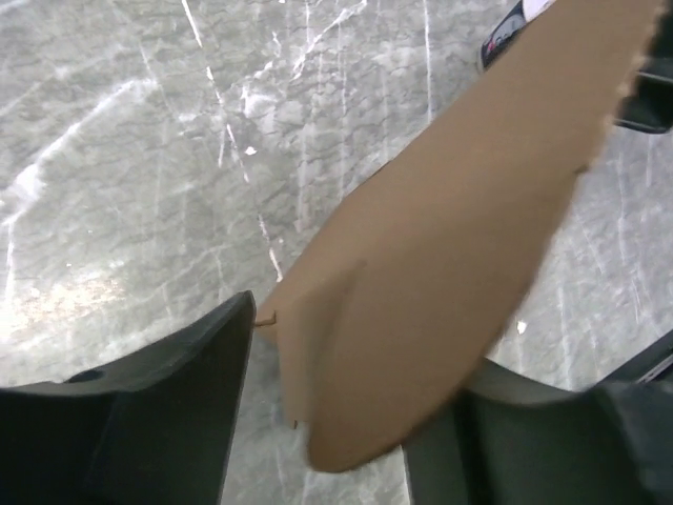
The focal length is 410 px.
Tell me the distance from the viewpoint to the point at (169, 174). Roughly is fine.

~243 millimetres

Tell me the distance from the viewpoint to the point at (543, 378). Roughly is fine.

~324 millimetres

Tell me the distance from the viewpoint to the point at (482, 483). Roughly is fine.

~62 millimetres

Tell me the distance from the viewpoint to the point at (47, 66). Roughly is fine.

~228 millimetres

